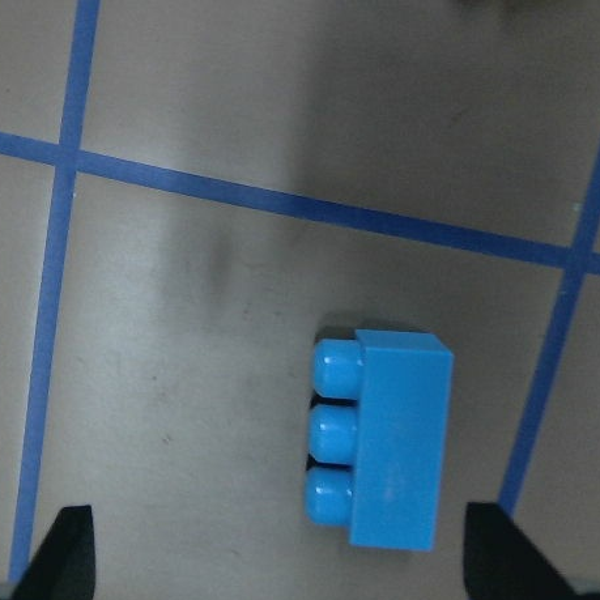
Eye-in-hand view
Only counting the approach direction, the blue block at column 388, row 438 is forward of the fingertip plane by 90 mm.
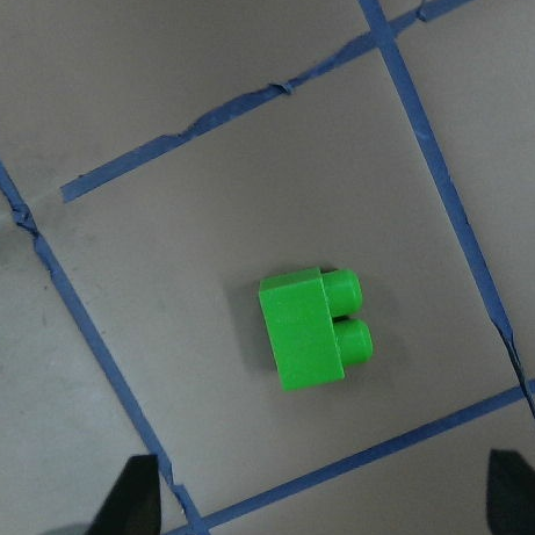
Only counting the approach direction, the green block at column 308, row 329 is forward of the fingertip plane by 152 mm.
